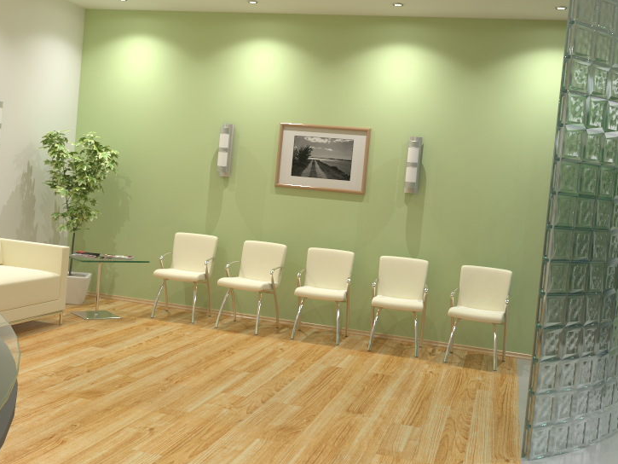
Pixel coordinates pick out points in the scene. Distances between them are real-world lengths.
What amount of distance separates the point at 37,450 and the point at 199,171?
4.87 metres

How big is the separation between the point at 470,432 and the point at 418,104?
151 inches

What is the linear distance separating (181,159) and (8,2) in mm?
2393

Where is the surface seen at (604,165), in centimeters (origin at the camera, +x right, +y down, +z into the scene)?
(183, -41, 473)

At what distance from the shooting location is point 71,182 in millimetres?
8078

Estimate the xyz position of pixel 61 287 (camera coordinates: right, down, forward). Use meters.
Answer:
(-2.32, 0.52, 7.03)

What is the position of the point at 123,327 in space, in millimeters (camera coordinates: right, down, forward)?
(-1785, 920, 7226)

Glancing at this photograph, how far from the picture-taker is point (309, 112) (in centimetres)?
810

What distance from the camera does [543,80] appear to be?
295 inches

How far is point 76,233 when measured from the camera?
8.88 metres

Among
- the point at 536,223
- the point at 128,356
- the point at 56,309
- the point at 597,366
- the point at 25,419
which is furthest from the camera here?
the point at 536,223

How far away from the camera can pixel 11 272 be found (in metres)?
6.59

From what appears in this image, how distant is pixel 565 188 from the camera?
452 cm

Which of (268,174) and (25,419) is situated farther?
(268,174)

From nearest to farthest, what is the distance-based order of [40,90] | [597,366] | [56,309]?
1. [597,366]
2. [56,309]
3. [40,90]

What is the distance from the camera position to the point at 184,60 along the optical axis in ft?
27.7

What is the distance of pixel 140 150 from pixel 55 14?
5.68 feet

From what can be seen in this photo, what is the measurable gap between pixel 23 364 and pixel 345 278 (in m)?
3.40

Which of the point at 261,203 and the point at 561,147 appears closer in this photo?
the point at 561,147

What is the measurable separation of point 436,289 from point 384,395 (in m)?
2.31

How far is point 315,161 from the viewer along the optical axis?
8098 millimetres

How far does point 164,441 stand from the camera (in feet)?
14.0

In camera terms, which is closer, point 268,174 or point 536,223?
point 536,223
